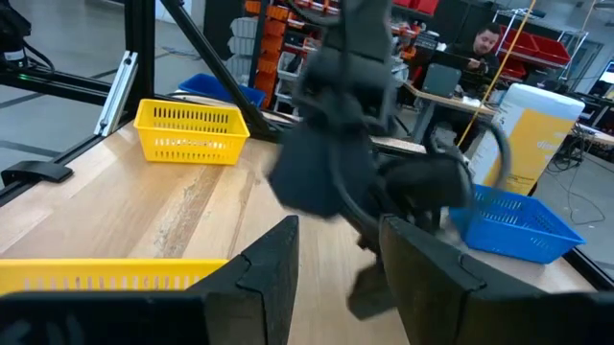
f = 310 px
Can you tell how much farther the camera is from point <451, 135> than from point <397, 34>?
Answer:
25.6 inches
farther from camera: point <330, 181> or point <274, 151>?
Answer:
Point <274, 151>
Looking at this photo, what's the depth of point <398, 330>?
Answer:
11.3 inches
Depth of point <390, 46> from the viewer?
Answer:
9.7 inches
